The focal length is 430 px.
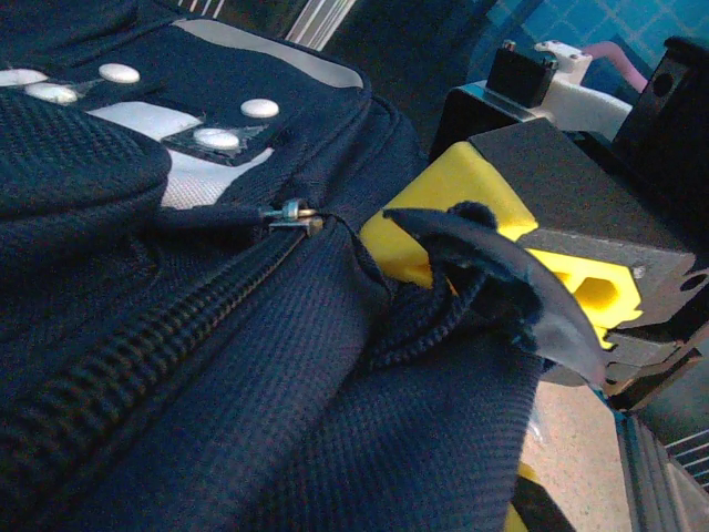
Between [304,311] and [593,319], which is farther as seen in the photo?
[593,319]

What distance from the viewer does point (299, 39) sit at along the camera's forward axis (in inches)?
24.80

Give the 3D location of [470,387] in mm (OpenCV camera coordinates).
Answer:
(20, 21, 73)

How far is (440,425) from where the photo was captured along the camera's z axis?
65mm

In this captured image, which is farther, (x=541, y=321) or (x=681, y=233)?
(x=681, y=233)

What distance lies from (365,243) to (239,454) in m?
0.066

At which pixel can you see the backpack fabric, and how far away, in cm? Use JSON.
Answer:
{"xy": [366, 411], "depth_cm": 6.7}

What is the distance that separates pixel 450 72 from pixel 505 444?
0.605 m

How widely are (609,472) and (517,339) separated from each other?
1.660 ft

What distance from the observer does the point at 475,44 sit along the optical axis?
56.1cm

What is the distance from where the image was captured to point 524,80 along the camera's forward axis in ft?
0.547

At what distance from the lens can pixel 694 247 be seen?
0.096 m

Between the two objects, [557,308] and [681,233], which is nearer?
[557,308]

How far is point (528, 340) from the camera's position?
0.259 feet

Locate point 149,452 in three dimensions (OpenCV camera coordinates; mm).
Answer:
(-24, 22, 50)

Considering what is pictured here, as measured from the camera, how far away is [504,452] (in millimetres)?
67

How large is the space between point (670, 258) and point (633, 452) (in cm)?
59.8

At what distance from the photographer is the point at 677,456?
0.611 m
